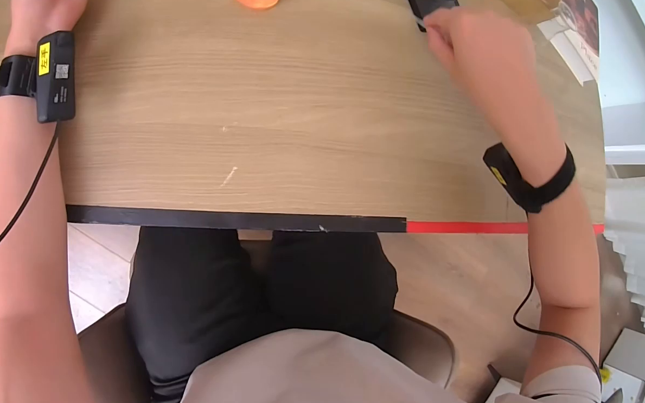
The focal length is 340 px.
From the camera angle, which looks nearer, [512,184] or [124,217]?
[124,217]

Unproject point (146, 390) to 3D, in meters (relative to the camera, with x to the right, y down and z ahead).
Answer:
(-0.273, 0.305, 0.420)

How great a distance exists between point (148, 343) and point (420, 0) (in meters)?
0.587

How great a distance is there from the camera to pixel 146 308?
0.415 metres

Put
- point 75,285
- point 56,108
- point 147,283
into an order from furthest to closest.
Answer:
point 75,285, point 147,283, point 56,108

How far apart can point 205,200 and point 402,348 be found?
1.414ft

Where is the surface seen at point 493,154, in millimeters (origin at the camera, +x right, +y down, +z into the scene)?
(181, -50, 319)

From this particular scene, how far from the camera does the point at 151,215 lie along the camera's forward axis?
0.859ft

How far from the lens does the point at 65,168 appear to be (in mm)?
237

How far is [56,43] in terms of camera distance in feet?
0.536

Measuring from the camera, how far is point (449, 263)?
4.120ft

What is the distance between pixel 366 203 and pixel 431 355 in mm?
342

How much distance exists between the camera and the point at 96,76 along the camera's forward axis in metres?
0.238

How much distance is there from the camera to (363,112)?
0.318m

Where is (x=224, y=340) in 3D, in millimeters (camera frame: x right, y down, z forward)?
(-131, 193, 421)

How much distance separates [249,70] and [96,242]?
88.2cm

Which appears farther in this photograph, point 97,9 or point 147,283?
point 147,283

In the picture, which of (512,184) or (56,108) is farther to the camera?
(512,184)

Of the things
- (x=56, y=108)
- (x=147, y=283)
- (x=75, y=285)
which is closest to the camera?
(x=56, y=108)

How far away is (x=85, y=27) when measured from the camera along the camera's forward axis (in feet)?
0.754

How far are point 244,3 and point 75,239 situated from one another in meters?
1.001

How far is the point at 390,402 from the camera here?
28.3cm

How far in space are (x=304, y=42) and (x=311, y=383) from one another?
34.6 centimetres
